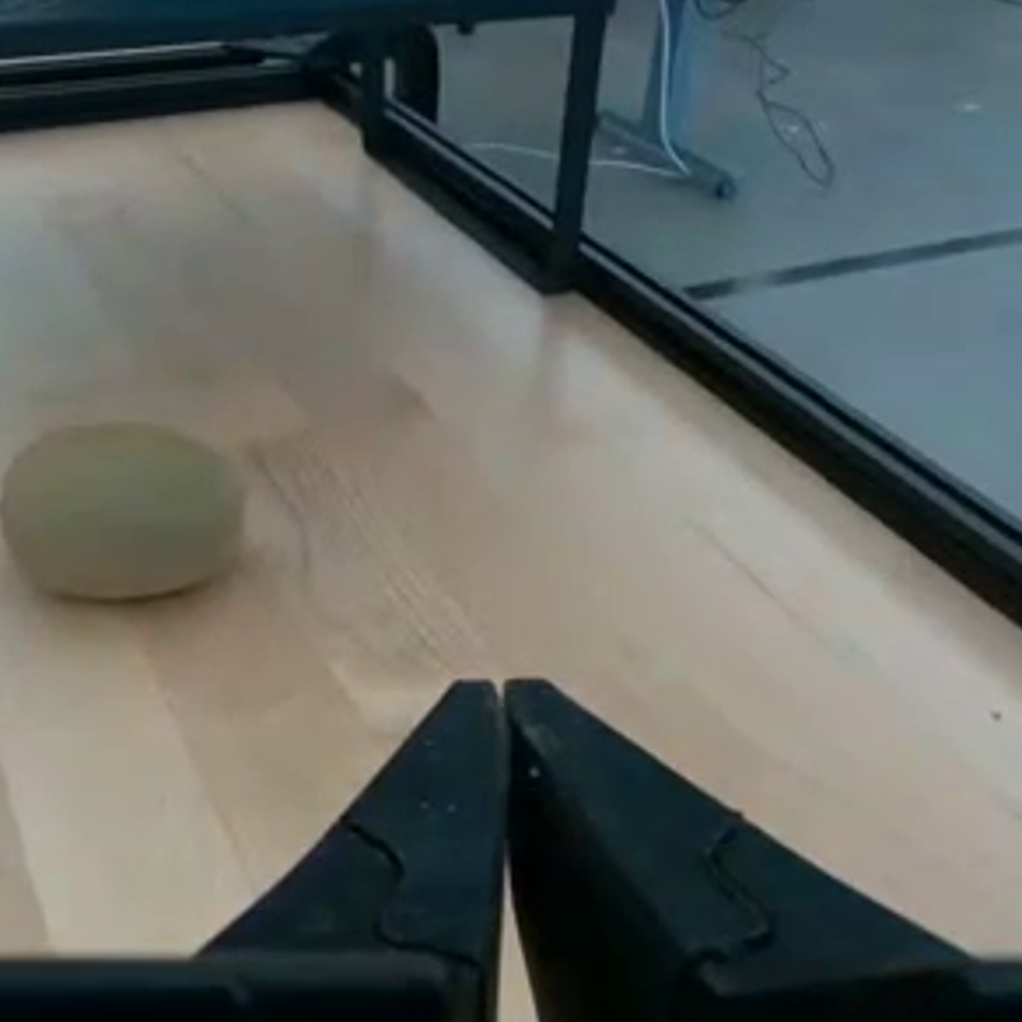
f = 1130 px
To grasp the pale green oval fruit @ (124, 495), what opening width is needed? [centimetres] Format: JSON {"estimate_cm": 7.0}
